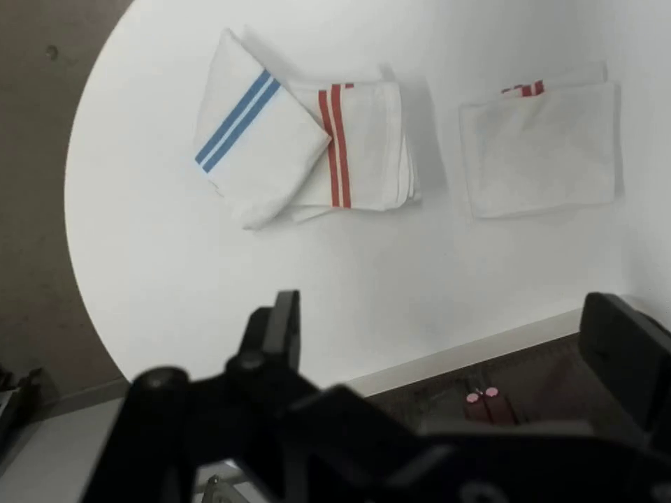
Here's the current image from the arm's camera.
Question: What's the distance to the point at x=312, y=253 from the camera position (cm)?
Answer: 68.4 centimetres.

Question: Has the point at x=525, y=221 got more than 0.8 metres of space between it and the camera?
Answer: No.

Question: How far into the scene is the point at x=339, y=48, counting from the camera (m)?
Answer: 0.579 metres.

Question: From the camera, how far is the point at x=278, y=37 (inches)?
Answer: 22.8 inches.

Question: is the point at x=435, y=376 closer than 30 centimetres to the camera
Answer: No.

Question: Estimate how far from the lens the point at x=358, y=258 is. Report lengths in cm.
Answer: 68.3 centimetres.

